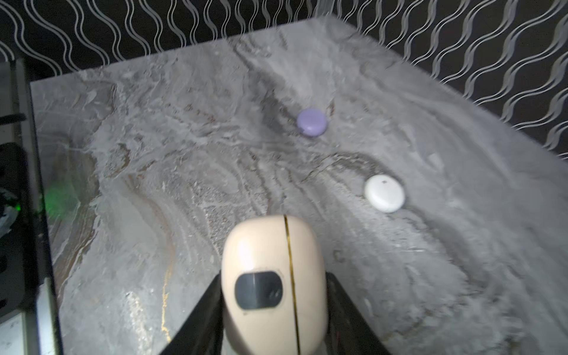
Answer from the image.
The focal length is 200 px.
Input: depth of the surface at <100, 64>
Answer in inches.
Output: 16.1 in
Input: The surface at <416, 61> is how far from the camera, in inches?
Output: 19.9 in
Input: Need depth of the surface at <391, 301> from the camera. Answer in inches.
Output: 8.1 in
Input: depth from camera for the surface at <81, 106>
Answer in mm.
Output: 305 mm
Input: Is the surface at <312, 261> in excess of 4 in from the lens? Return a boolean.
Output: false
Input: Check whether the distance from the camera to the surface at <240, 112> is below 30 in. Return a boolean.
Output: true
